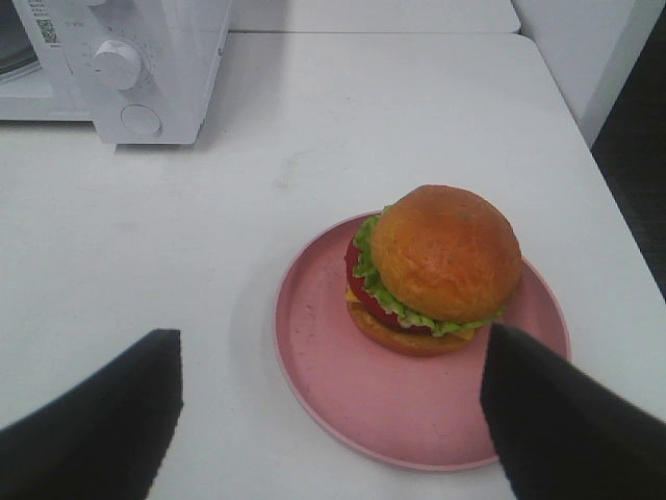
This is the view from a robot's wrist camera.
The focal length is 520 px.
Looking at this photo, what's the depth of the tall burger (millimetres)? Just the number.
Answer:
322
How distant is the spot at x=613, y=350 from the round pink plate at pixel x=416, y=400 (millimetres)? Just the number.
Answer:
158
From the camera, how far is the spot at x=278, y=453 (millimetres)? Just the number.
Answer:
341
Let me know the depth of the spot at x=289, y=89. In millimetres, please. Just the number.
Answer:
607
